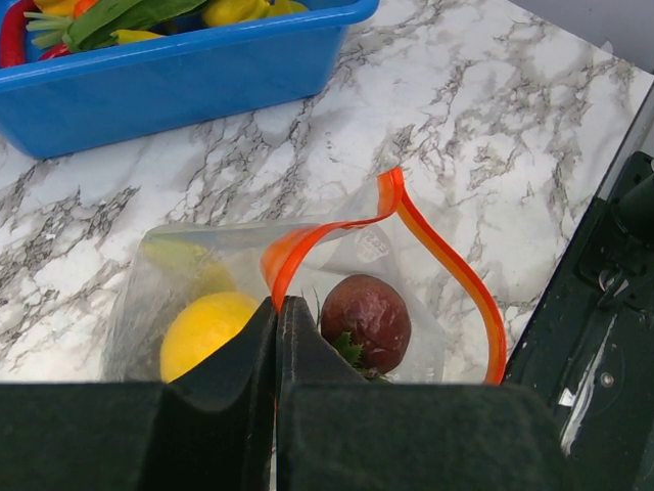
Question: What distance separates pixel (36, 109) from the camera in cm?
Answer: 35.7

Question: Estimate the distance from the camera to pixel (324, 178). [cm]
Answer: 46.3

Question: Say whether pixel (562, 429) is located less than 30 cm from the camera that shot this. Reply YES or NO.
Answer: NO

Question: What distance is pixel (628, 429) from the camera at in cm?
Answer: 38.7

Question: what depth is pixel (214, 230) at
[cm]
Answer: 41.2

